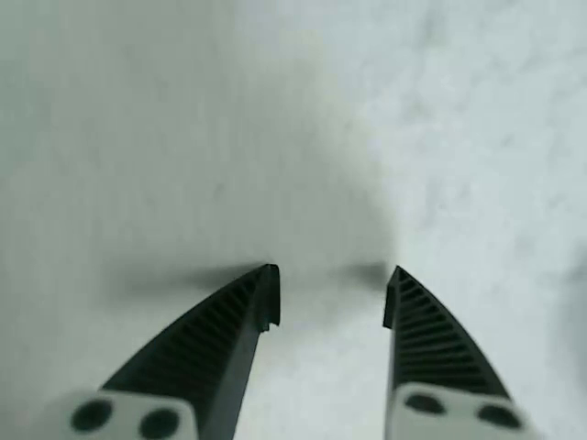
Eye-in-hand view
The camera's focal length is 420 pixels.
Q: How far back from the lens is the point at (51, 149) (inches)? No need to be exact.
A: Estimated at 4in.
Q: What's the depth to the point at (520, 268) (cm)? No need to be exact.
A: 13cm.
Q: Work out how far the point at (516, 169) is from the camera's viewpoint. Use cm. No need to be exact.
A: Looks like 13cm.
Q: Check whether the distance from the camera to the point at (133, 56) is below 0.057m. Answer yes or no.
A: No.
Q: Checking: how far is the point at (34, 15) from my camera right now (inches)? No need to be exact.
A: 4in, roughly.
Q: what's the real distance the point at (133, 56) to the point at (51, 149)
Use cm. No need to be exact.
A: Approximately 3cm.
